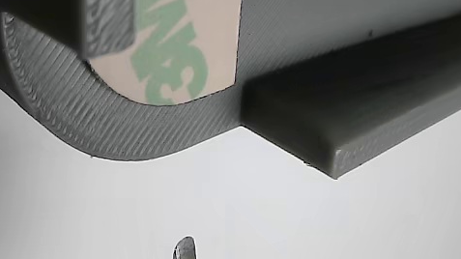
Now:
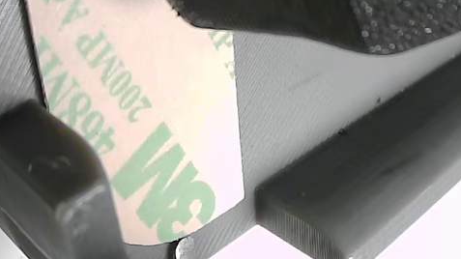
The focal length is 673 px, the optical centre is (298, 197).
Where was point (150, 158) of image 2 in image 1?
[154, 4]
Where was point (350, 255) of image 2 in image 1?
[338, 148]
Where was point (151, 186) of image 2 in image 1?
[149, 33]
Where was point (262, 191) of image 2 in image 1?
[251, 87]
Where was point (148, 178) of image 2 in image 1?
[148, 23]
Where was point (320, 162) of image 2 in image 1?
[311, 71]
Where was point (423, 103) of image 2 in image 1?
[413, 45]
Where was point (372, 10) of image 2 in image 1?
out of view
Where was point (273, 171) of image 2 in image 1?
[265, 69]
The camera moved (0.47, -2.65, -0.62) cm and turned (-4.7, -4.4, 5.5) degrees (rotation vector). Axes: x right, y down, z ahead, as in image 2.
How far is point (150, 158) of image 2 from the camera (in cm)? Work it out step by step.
Match in image 1: (154, 4)
Lens distortion: too large to triangulate
Estimated depth ≈ 9.1 cm
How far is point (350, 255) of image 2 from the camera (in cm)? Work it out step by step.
Match in image 1: (338, 148)
Lens distortion: small
Without the rotation = (338, 148) rotated by (4.7, 4.4, -5.5) degrees = (383, 85)
Disparity in y = 85 - 255 = -170 px
Pixels from centre = 85 - 197 = -112 px
Depth = (focal length × move down - pixels from centre × move ahead) / disparity = (673 × (-2.65) - (-112) × (-0.62)) / (-170) = (-1783.45 - 69.44) / (-170) = -1852.89 / (-170) = 10.9 cm
